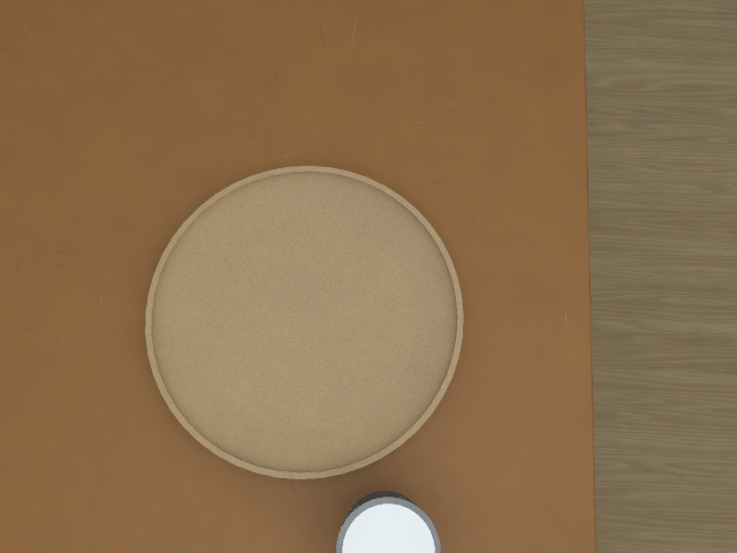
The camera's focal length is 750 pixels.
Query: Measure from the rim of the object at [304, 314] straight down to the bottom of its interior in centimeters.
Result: 2.2
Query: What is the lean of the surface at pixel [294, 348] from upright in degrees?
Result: 90
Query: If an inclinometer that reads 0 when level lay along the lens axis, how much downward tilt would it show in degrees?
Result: 76
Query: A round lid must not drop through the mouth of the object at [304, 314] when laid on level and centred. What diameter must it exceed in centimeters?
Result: 24.6
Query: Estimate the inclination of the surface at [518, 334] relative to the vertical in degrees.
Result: 90
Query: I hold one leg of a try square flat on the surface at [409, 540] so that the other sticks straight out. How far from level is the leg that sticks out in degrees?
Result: 90
